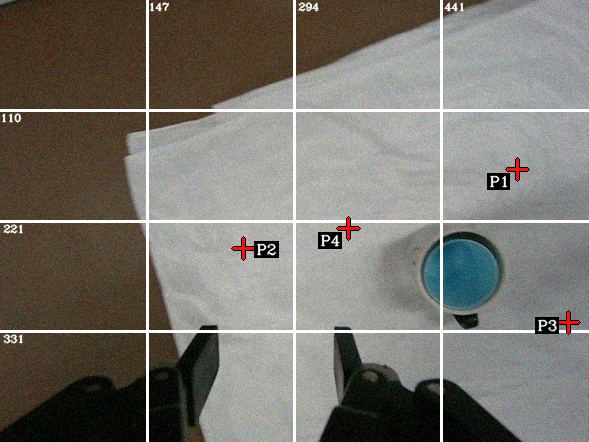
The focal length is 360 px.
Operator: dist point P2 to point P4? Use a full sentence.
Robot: Between point P2 and point P4, the distance is 13.9 centimeters.
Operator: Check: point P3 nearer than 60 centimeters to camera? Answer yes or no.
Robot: Yes.
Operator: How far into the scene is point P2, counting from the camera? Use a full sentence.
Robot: The distance from the camera to point P2 is 47.0 centimeters.
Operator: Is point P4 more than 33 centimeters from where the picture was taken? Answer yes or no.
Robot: Yes.
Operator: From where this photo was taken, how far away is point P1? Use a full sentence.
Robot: The camera sees point P1 at a depth of 44.7 centimeters.
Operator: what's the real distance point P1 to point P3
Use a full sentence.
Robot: From point P1 to point P3 it is 20.7 centimeters.
